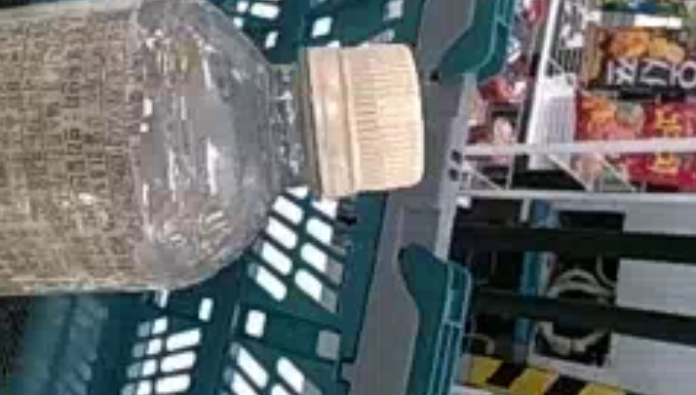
Input: How far back from point (135,387) is point (545,337) along the optical axis? [m] No need to be exact.
Output: 1.74m
Input: Work out how far point (308,288) is from the camera's viewpoint. [m] No need to be exact.
Output: 0.31m
Input: Estimate how far from the lens point (524,355) is. [m] No need to be exact.
Output: 2.16m
